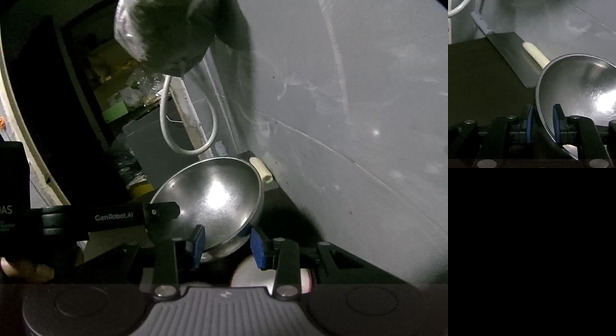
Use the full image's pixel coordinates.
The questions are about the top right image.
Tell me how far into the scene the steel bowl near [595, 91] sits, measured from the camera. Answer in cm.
19.8 centimeters
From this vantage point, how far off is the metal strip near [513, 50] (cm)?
40.2 centimeters
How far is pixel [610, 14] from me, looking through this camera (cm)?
25.3 centimeters
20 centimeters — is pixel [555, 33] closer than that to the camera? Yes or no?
No
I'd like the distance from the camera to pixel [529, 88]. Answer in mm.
344 millimeters
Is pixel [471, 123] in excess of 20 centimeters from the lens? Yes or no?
No
